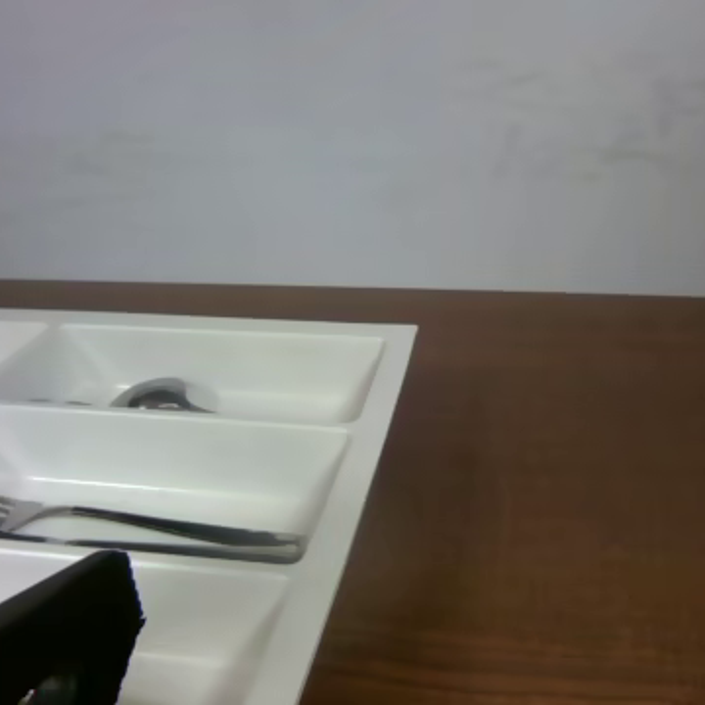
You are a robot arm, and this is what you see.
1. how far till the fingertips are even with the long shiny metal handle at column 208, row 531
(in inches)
7.6 inches
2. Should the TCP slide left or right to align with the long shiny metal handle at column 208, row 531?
Left
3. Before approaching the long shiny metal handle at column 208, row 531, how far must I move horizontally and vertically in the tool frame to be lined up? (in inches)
Left 4.8 inches, then down 6.1 inches
